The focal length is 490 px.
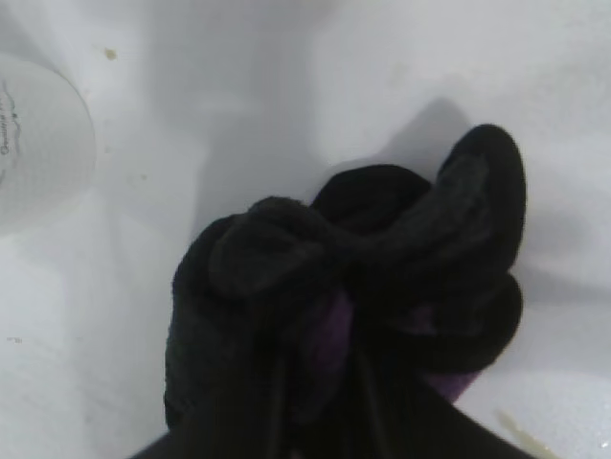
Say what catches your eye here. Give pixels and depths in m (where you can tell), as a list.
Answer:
- cup (37, 145): 0.134 m
- bunched rag (353, 298)
- table (238, 86): 0.136 m

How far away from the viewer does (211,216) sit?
14.3 cm

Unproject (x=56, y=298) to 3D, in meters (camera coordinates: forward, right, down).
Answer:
(0.164, -0.082, 0.023)

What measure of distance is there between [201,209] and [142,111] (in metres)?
0.034

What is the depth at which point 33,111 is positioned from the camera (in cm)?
13.4

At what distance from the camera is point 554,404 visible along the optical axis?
12.1 cm

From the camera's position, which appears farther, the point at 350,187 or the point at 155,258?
the point at 155,258

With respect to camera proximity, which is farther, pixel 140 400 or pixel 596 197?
pixel 140 400

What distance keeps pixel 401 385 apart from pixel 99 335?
113mm

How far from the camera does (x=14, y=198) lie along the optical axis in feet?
0.437

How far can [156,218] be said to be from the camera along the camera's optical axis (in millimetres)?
149

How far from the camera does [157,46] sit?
141mm

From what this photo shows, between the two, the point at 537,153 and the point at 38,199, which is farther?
the point at 38,199

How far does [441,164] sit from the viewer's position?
0.399ft

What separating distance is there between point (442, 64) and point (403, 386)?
7.9 cm

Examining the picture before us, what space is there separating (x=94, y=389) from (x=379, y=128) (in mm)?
124

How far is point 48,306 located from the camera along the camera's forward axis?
0.542 ft

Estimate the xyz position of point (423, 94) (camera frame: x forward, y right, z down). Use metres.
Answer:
(0.122, 0.029, -0.034)
